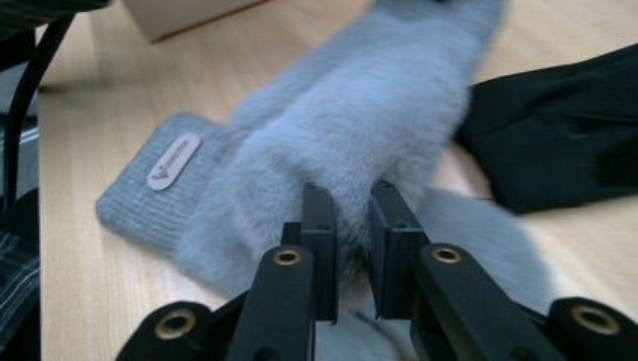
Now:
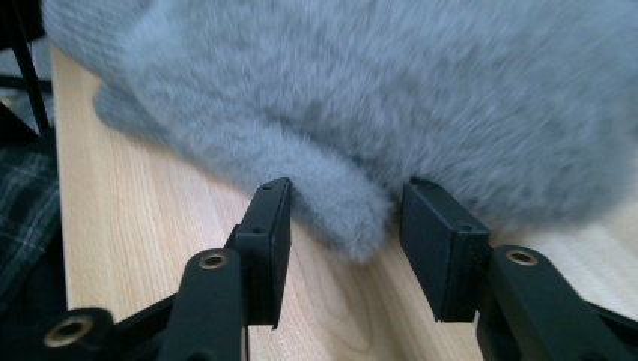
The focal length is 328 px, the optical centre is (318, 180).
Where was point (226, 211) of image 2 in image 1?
hidden
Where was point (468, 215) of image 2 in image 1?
on the gripper
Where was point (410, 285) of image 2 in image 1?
out of view
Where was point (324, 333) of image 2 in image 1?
out of view
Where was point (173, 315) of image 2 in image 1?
on the gripper
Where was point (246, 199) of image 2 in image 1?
hidden
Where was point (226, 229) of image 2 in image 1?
hidden
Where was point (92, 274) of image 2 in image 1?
out of view
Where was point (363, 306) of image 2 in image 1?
out of view
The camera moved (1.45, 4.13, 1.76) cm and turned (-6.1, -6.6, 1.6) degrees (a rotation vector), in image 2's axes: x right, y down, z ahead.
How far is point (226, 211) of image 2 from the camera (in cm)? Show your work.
Match in image 1: hidden, so can't triangulate
Depth by eye ≈ 15.8 cm
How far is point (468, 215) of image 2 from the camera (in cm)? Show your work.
Match in image 1: it moves with the camera, so can't triangulate
Depth by eye ≈ 7.7 cm
